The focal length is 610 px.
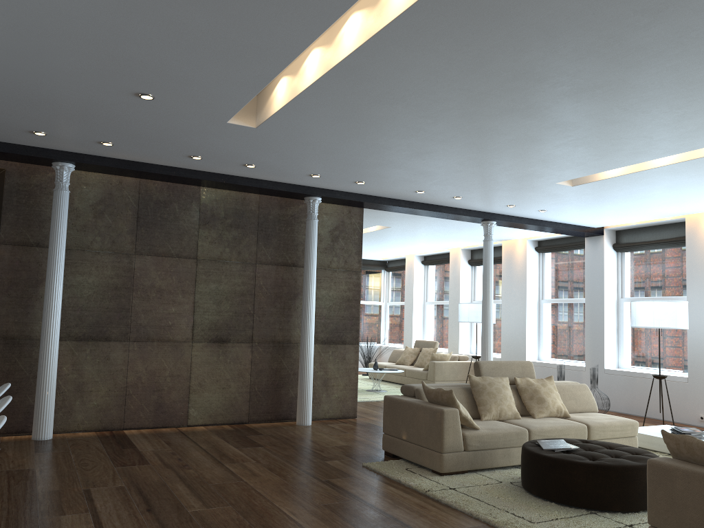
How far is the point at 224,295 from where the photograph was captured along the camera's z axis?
24.8 feet

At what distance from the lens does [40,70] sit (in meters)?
4.27

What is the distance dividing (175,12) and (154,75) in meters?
1.01

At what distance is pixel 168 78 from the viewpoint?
4.33m

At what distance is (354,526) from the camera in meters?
3.93

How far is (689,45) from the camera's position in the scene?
3567 millimetres

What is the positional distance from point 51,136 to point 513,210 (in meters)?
6.07

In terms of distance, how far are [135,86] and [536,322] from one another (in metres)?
9.27

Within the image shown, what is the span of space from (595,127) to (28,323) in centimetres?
594

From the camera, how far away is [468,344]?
1355cm

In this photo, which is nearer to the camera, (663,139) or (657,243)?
(663,139)

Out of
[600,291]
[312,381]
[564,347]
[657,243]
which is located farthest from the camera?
[564,347]

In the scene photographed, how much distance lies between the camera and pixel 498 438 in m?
5.52

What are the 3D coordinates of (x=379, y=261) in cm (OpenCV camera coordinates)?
(77, -7, 1684)

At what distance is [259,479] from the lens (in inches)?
197

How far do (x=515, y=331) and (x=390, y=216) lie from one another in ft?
12.9

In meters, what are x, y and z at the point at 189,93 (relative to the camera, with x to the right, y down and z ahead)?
(-1.23, -1.29, 4.63)

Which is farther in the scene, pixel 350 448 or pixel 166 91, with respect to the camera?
pixel 350 448

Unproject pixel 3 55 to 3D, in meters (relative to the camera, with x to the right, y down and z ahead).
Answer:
(-2.31, -1.38, 4.04)

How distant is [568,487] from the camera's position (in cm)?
446

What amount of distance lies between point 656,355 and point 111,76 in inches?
347

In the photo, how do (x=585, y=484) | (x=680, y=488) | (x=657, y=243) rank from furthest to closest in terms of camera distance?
(x=657, y=243)
(x=585, y=484)
(x=680, y=488)

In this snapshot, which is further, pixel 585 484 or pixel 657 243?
pixel 657 243
